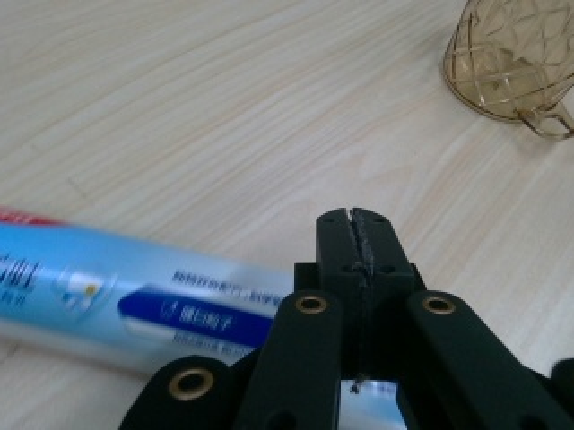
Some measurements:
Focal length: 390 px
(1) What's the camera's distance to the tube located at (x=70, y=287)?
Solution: Approximately 4.8 inches.
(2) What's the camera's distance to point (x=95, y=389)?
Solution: Approximately 5.4 inches.
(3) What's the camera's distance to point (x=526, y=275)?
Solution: Approximately 6.6 inches.
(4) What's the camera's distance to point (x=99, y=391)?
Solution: Approximately 5.4 inches.
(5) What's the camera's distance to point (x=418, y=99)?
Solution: Approximately 8.5 inches.
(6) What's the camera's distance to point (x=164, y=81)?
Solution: Approximately 8.2 inches.
